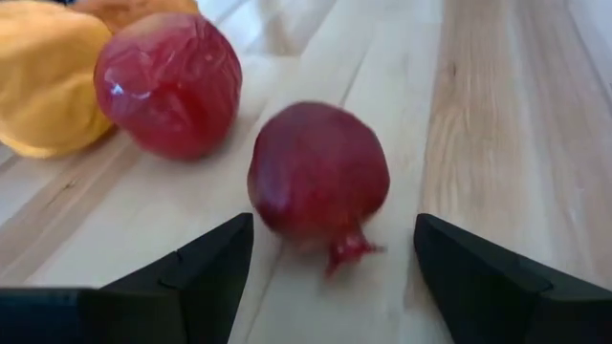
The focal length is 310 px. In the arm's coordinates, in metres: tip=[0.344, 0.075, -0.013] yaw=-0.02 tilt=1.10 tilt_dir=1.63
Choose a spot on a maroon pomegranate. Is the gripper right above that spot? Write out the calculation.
Maroon pomegranate: at (318, 174)
Going straight down, the gripper lands at: (336, 227)
Error right in the picture ≈ -0.003 m
Error up in the picture ≈ 0.000 m
Picture right, in the arm's axes = (cos(yaw), sin(yaw)) = (cos(-0.02), sin(-0.02)) = (1.000, -0.020)
Picture up, in the arm's axes = (-sin(yaw), cos(yaw)) = (0.020, 1.000)
Move = error right × picture right + error up × picture up = -0.003 × (1.000, -0.020) + 0.000 × (0.020, 1.000) = (-0.003, 0.000) m
New position = tip + move = (0.344, 0.075) + (-0.003, 0.000) = (0.341, 0.075) m
Distance to move = √((-0.003)² + 0.000²) = 0.003 m
Lined up (within 0.02 m)? 0.003 < 0.02, so yes
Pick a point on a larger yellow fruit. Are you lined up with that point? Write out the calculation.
Larger yellow fruit: at (43, 71)
Going straight down, the gripper lands at: (336, 227)
Error right in the picture ≈ -0.125 m
Error up in the picture ≈ 0.068 m
Picture right, in the arm's axes = (cos(yaw), sin(yaw)) = (cos(-0.02), sin(-0.02)) = (1.000, -0.020)
Picture up, in the arm's axes = (-sin(yaw), cos(yaw)) = (0.020, 1.000)
Move = error right × picture right + error up × picture up = -0.125 × (1.000, -0.020) + 0.068 × (0.020, 1.000) = (-0.124, 0.071) m
New position = tip + move = (0.344, 0.075) + (-0.124, 0.071) = (0.220, 0.146) m
Distance to move = √((-0.124)² + 0.071²) = 0.143 m
Lined up (within 0.02 m)? 0.143 ≥ 0.02, so no
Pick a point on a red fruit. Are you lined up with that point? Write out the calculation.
Red fruit: at (168, 81)
Going straight down, the gripper lands at: (336, 227)
Error right in the picture ≈ -0.060 m
Error up in the picture ≈ 0.049 m
Picture right, in the arm's axes = (cos(yaw), sin(yaw)) = (cos(-0.02), sin(-0.02)) = (1.000, -0.020)
Picture up, in the arm's axes = (-sin(yaw), cos(yaw)) = (0.020, 1.000)
Move = error right × picture right + error up × picture up = -0.060 × (1.000, -0.020) + 0.049 × (0.020, 1.000) = (-0.059, 0.050) m
New position = tip + move = (0.344, 0.075) + (-0.059, 0.050) = (0.285, 0.125) m
Distance to move = √((-0.059)² + 0.050²) = 0.077 m
Lined up (within 0.02 m)? 0.077 ≥ 0.02, so no
